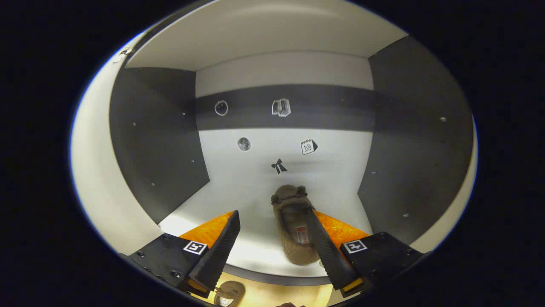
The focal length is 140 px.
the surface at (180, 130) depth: 30.1 centimetres.
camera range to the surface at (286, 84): 27.9 centimetres.
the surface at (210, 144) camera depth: 38.4 centimetres.
